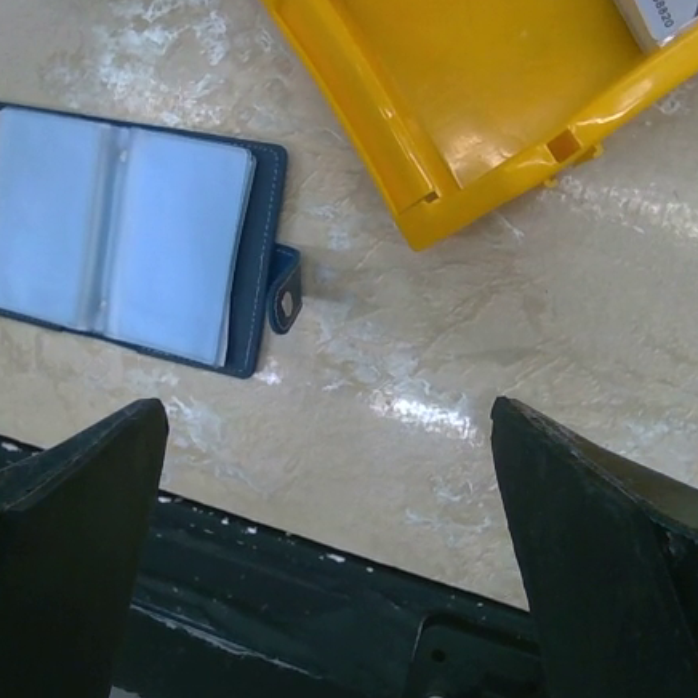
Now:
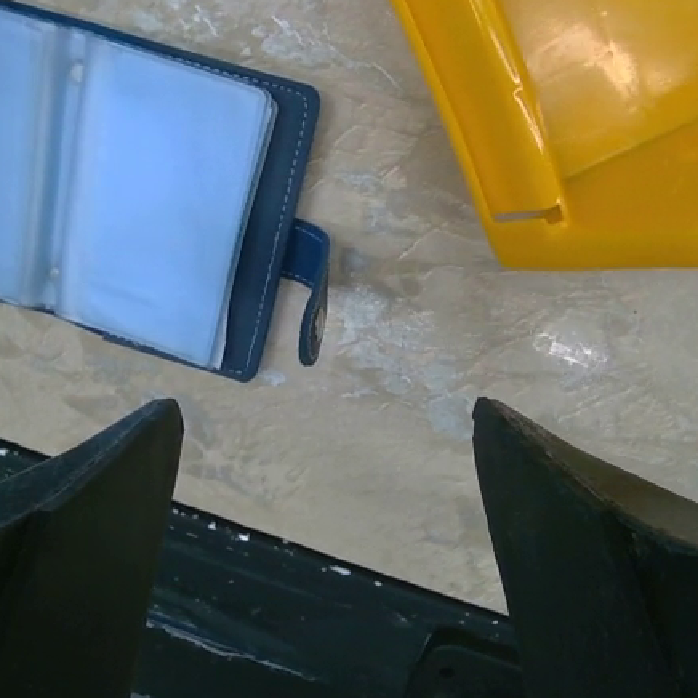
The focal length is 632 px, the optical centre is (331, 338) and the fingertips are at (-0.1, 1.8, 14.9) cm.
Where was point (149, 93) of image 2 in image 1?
[170, 162]
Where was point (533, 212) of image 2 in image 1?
[420, 199]
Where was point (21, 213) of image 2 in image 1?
[81, 259]
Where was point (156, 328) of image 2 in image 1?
[174, 336]
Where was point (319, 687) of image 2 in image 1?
[326, 686]
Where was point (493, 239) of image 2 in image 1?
[401, 227]
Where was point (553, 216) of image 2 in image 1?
[430, 198]
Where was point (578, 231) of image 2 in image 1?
[447, 201]
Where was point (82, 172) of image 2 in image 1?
[124, 224]
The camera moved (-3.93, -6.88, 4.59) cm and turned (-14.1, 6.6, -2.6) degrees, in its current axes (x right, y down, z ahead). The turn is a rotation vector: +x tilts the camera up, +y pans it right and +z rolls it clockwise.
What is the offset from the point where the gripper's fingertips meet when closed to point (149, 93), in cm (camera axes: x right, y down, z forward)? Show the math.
Same point in image 1: (170, 162)
Lens distortion: small
With the camera's turn undone = (170, 162) rotated by (14.1, -6.6, 2.6) degrees = (80, -44)
Shift in y = -44 - 93 = -137 px
Pixels from centre = -44 - 338 = -382 px
Depth = (focal length * move down - pixels from centre * move ahead) / shift = (632 * (-6.88) - (-382) * 4.59) / (-137) = (-4348.16 - (-1753.38)) / (-137) = -2594.78 / (-137) = 18.9 cm
Right of the camera = (x - centre x) * depth / focal length = (149 - 331) * 18.9 / 632 = -5.4 cm
Down from the camera = (y - centre y) * depth / focal length = (93 - 338) * 18.9 / 632 = -7.3 cm
Offset = (right, down, depth) - fingertips = (-5.4, -7.3, 18.9) - (-0.1, 1.8, 14.9) = (-5.3, -9.1, 4.0) cm
Between the fingers? no
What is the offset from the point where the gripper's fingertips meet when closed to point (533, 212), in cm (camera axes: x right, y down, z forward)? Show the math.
Same point in image 1: (420, 199)
Lens distortion: small
With the camera's turn undone = (420, 199) rotated by (14.1, -6.6, 2.6) degrees = (361, 28)
Shift in y = 28 - 212 = -184 px
Pixels from centre = 28 - 338 = -310 px
Depth = (focal length * move down - pixels from centre * move ahead) / shift = (632 * (-6.88) - (-310) * 4.59) / (-184) = (-4348.16 - (-1422.9)) / (-184) = -2925.26 / (-184) = 15.9 cm
Right of the camera = (x - centre x) * depth / focal length = (533 - 331) * 15.9 / 632 = 5.1 cm
Down from the camera = (y - centre y) * depth / focal length = (212 - 338) * 15.9 / 632 = -3.2 cm
Offset = (right, down, depth) - fingertips = (5.1, -3.2, 15.9) - (-0.1, 1.8, 14.9) = (5.2, -5.0, 1.0) cm
Between the fingers? no
